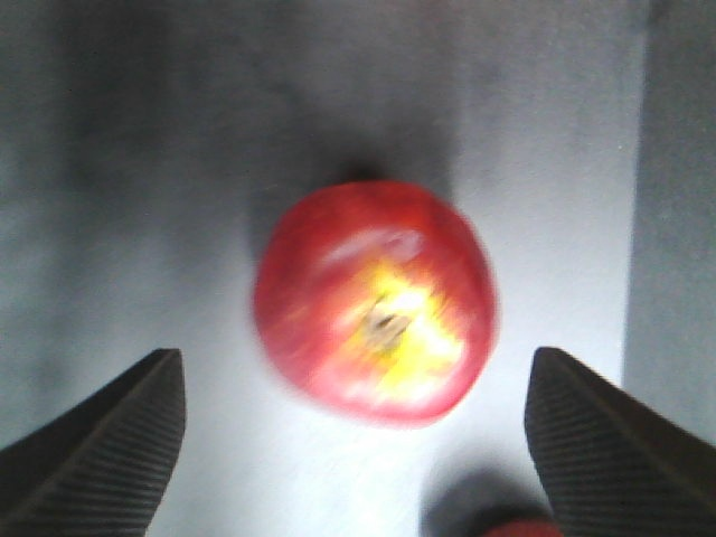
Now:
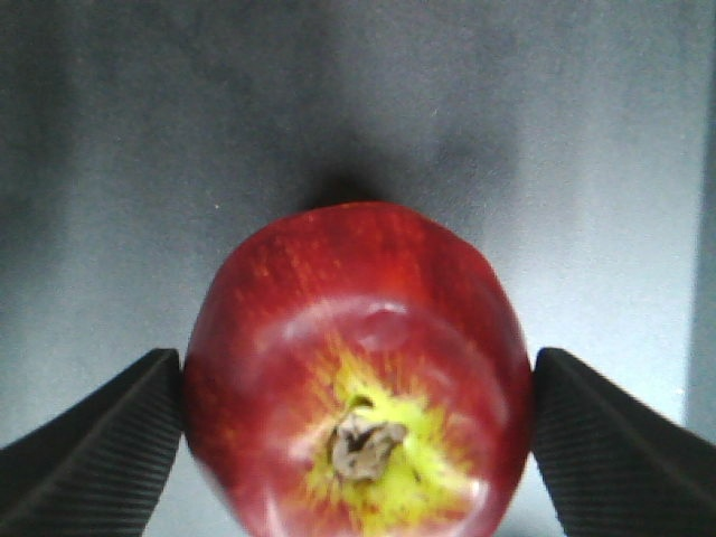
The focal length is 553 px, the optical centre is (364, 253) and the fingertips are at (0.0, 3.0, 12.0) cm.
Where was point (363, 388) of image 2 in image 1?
[387, 286]
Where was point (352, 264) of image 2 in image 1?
[381, 211]
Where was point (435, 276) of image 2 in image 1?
[435, 221]
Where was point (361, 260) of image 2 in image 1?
[388, 209]
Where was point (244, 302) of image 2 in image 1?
[306, 234]
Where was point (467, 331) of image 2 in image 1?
[456, 253]
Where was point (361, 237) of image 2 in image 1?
[387, 197]
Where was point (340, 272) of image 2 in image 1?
[373, 215]
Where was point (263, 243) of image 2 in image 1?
[318, 200]
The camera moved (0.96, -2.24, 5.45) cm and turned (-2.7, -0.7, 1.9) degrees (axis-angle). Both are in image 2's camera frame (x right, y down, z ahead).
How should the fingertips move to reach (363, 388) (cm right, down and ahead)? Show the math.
Match in image 1: (387, 286)
Lens distortion: small
With the camera's turn undone = (387, 286) rotated by (2.7, 0.7, -1.9) degrees = (394, 259)
Parallax in y = 259 - 388 = -129 px
Pixels from centre = 259 - 253 = 6 px
Depth = (focal length * move down - pixels from centre * move ahead) / parallax = (553 * (-2.24) - 6 * 5.45) / (-129) = (-1238.72 - 32.7) / (-129) = -1271.42 / (-129) = 9.9 cm
Right of the camera = (x - centre x) * depth / focal length = (363 - 364) * 9.9 / 553 = 0.0 cm
Down from the camera = (y - centre y) * depth / focal length = (388 - 253) * 9.9 / 553 = 2.4 cm
From the fingertips = (right, down, depth) - fingertips = (0.0, 2.4, 9.9) - (0.0, 3.0, 12.0) = (0.0, -0.6, -2.1) cm
Is that point where the fingertips would close? maybe
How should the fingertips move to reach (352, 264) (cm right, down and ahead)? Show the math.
Match in image 1: (381, 211)
Lens distortion: small
With the camera's turn undone = (381, 211) rotated by (2.7, 0.7, -1.9) degrees = (386, 184)
Parallax in y = 184 - 264 = -80 px
Pixels from centre = 184 - 253 = -69 px
Depth = (focal length * move down - pixels from centre * move ahead) / parallax = (553 * (-2.24) - (-69) * 5.45) / (-80) = (-1238.72 - (-376.05)) / (-80) = -862.67 / (-80) = 10.8 cm
Right of the camera = (x - centre x) * depth / focal length = (352 - 364) * 10.8 / 553 = -0.2 cm
Down from the camera = (y - centre y) * depth / focal length = (264 - 253) * 10.8 / 553 = 0.2 cm
From the fingertips = (right, down, depth) - fingertips = (-0.2, 0.2, 10.8) - (0.0, 3.0, 12.0) = (-0.2, -2.8, -1.2) cm
Is that point where the fingertips would close? no
